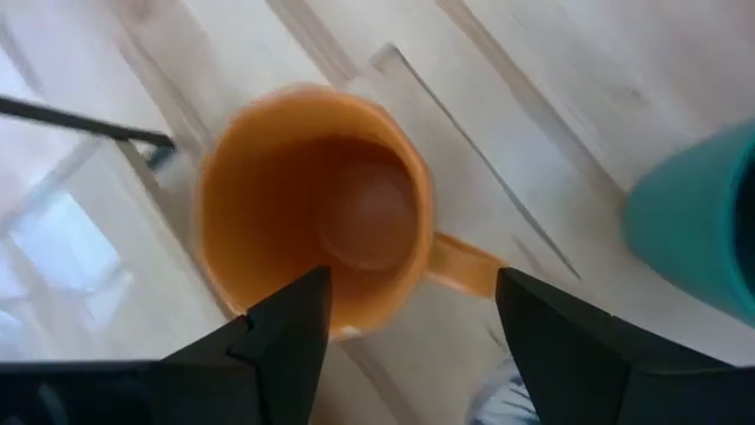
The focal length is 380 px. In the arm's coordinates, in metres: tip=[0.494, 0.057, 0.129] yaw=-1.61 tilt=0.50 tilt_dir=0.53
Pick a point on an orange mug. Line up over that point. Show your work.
Orange mug: pixel (315, 224)
Going straight down, the gripper lands at: (426, 277)
Gap right in the picture ≈ -0.078 m
Gap up in the picture ≈ 0.021 m
Picture right, in the arm's axes = (cos(yaw), sin(yaw)) = (cos(-1.61), sin(-1.61)) = (-0.039, -0.999)
Picture up, in the arm's axes = (-sin(yaw), cos(yaw)) = (0.999, -0.039)
Move = gap right × picture right + gap up × picture up = -0.078 × (-0.039, -0.999) + 0.021 × (0.999, -0.039) = (0.024, 0.077) m
New position = tip + move = (0.494, 0.057) + (0.024, 0.077) = (0.518, 0.134) m
Distance to move = √(0.024² + 0.077²) = 0.081 m
Lined up before the move (within 0.02 m)? 0.081 ≥ 0.02, so no
